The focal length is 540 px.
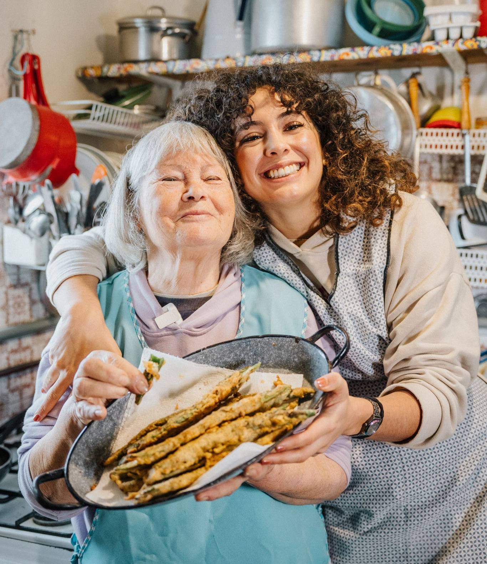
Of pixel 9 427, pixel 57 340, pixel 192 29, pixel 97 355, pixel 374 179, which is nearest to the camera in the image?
pixel 97 355

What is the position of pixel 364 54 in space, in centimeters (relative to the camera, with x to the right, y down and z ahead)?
(41, -77, 184)

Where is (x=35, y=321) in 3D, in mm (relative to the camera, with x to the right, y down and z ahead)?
(-769, 147, 2004)

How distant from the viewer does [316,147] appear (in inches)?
46.7

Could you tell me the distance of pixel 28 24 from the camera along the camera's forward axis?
197 centimetres

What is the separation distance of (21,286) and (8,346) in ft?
0.71

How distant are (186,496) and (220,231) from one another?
570 millimetres

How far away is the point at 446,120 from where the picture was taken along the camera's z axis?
6.25 feet

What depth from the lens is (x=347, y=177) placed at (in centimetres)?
118

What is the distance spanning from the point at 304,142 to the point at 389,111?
0.89m

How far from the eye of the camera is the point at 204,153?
1144mm

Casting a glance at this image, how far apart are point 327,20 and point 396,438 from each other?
4.93 feet

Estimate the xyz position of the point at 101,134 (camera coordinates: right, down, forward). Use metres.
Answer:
(-0.57, -0.59, 2.19)

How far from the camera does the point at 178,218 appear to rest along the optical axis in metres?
1.07

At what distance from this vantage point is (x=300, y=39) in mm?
1877

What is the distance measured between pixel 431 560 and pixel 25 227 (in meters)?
1.50

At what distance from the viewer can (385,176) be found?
1224mm

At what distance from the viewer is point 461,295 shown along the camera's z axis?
1.10 metres

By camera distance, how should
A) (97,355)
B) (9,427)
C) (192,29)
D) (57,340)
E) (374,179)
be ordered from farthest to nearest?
(192,29) → (9,427) → (374,179) → (57,340) → (97,355)

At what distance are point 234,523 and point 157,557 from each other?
0.14 meters

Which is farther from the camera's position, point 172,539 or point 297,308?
point 297,308

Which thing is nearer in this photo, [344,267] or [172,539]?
[172,539]

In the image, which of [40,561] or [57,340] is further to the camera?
[40,561]
